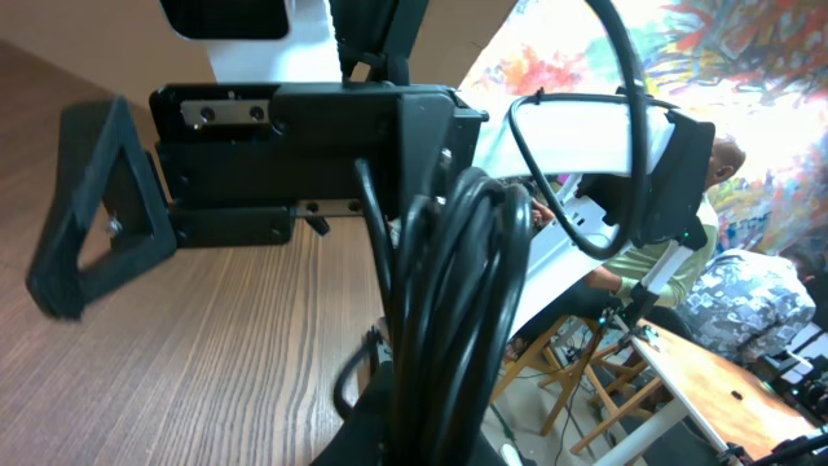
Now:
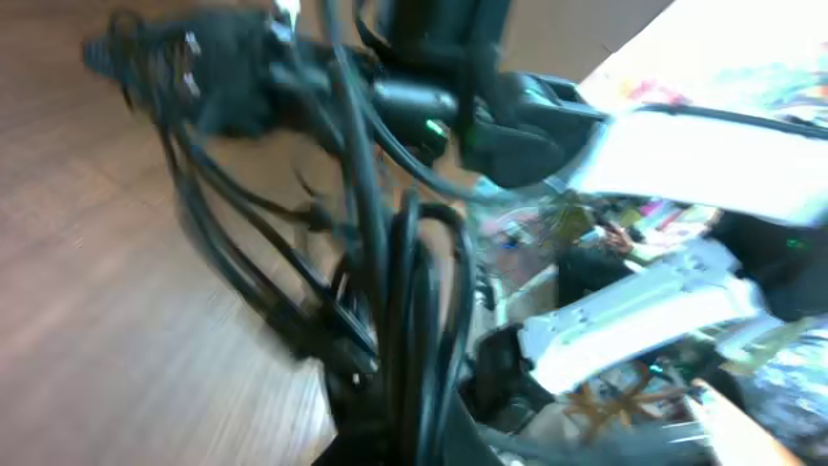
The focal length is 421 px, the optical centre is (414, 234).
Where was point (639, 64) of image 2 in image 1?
[525, 50]
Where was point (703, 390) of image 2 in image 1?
[647, 328]
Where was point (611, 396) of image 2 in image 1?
[577, 357]
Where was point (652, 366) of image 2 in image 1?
[601, 320]
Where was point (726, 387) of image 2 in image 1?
[667, 321]
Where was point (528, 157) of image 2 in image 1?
moved
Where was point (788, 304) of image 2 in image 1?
[645, 230]
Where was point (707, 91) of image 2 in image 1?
[588, 63]
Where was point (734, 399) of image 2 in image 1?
[676, 330]
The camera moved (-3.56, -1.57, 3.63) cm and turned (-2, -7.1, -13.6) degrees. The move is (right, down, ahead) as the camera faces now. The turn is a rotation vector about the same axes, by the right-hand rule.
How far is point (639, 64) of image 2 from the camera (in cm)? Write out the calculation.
In image 1: (525, 50)
Lens distortion: small
With the camera's turn undone = (525, 50) rotated by (2, 7.1, 13.6) degrees = (630, 63)
Shift in x = 630 - 639 = -9 px, too small to triangulate
Estimated depth ≈ 214.4 cm
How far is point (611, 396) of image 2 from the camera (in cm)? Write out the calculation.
In image 1: (577, 357)
Lens distortion: small
With the camera's turn undone = (577, 357) rotated by (2, 7.1, 13.6) degrees = (603, 390)
Shift in x = 603 - 611 = -8 px, too small to triangulate
Estimated depth ≈ 215.8 cm
